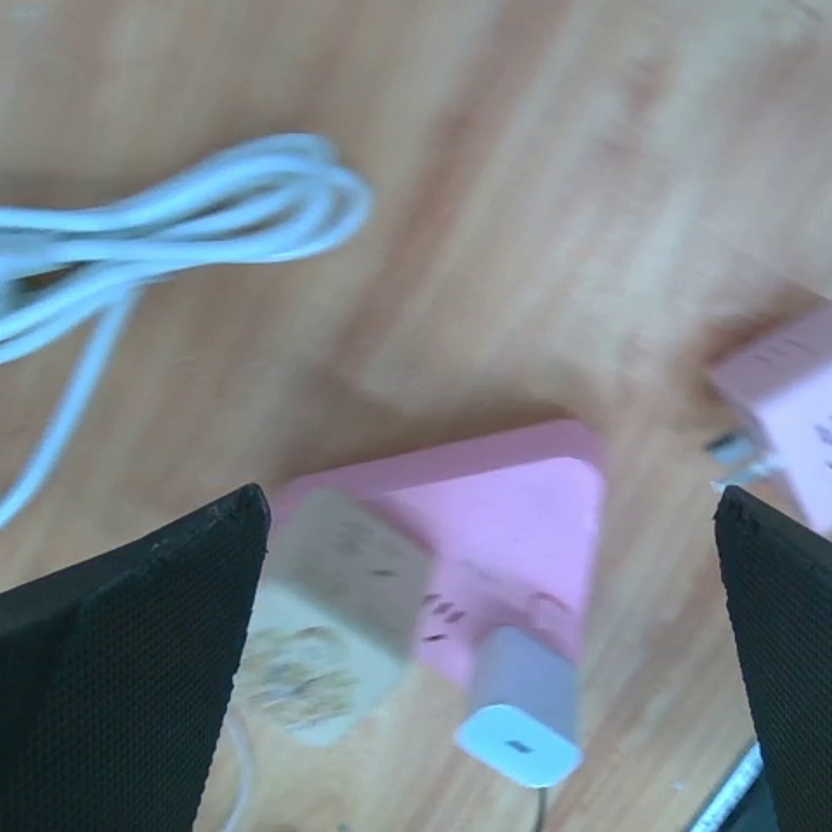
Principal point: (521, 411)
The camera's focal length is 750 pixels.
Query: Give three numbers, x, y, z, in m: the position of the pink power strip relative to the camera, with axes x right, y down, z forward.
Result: (-0.012, 0.031, 0.272)
